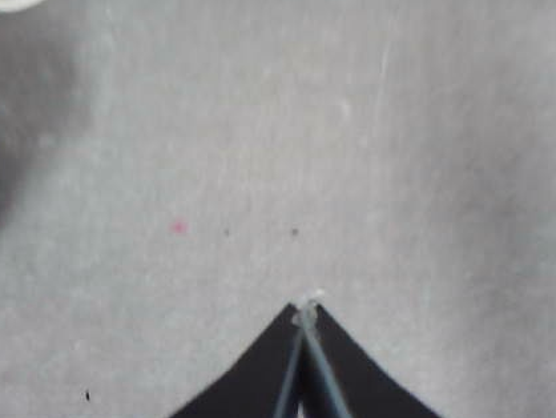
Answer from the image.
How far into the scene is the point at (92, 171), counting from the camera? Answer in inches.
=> Approximately 19 in.
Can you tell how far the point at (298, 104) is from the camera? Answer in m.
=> About 0.51 m from the camera.
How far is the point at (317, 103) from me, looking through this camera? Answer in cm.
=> About 51 cm.
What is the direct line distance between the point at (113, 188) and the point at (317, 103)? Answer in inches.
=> That's roughly 7 in.
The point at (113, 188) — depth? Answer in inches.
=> 18 in, roughly.
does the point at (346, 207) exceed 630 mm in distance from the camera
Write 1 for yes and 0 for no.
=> 0
